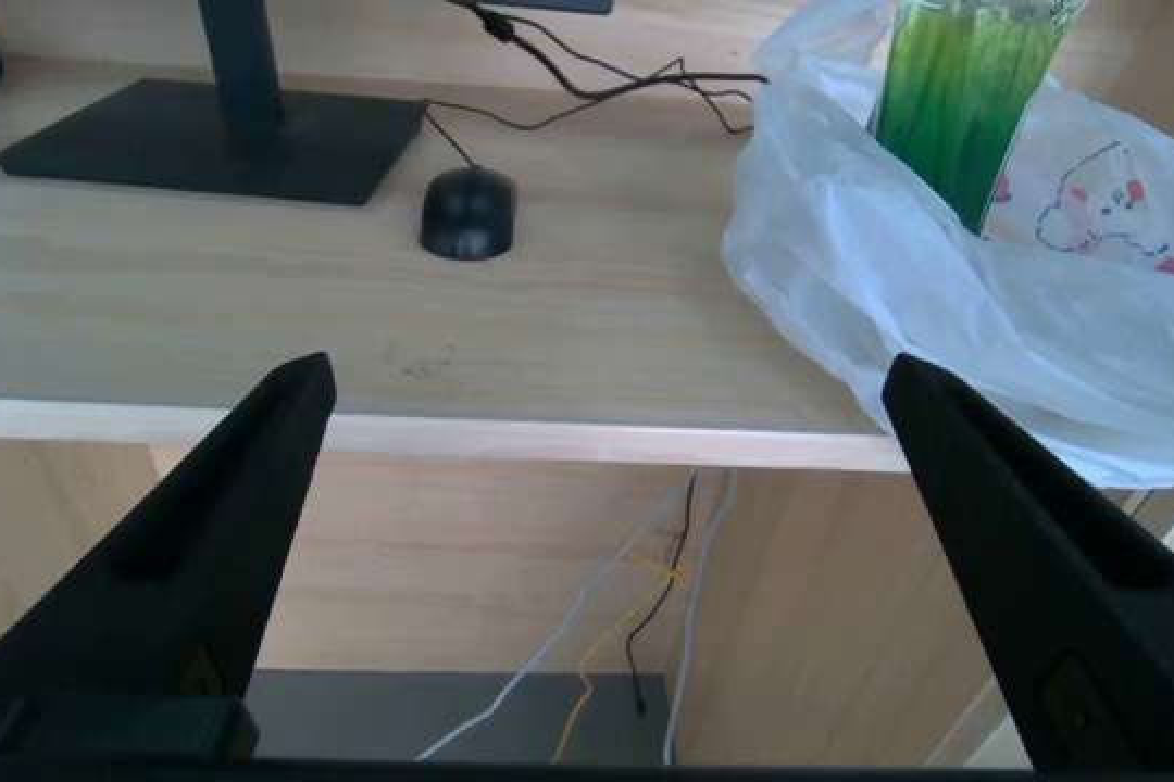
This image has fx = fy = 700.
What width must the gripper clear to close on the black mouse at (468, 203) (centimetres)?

5.1 cm

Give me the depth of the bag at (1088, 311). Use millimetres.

218 mm

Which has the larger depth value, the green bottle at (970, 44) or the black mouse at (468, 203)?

the black mouse

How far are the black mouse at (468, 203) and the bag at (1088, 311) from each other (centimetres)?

27.9 cm

